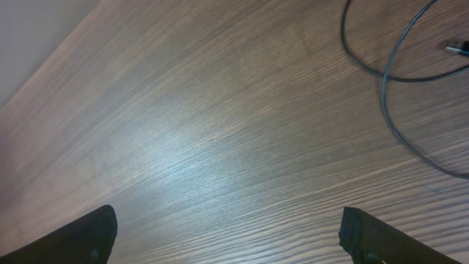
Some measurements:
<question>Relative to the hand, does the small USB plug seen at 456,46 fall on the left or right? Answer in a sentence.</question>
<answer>To bring the tool in line with the small USB plug seen at 456,46, nudge it right.</answer>
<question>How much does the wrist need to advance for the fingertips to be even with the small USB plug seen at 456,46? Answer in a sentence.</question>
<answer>Ignoring sideways offset, the small USB plug seen at 456,46 is ahead of the fingertips along the gripper's pointing direction by 197 millimeters.</answer>
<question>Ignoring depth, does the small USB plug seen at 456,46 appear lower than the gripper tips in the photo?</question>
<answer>No.</answer>
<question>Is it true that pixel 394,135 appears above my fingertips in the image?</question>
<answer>Yes.</answer>
